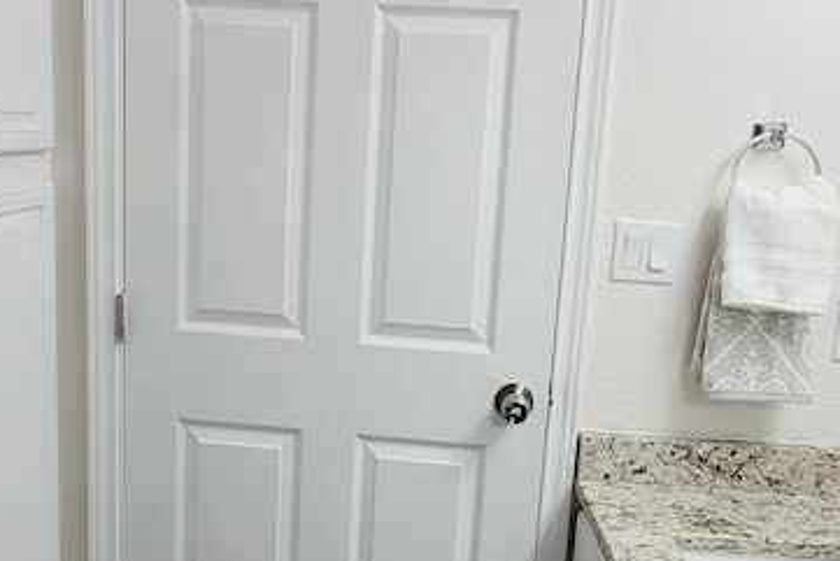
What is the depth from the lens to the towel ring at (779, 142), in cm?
137.9
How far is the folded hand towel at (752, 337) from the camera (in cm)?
137.9
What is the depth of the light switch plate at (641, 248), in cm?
142.0
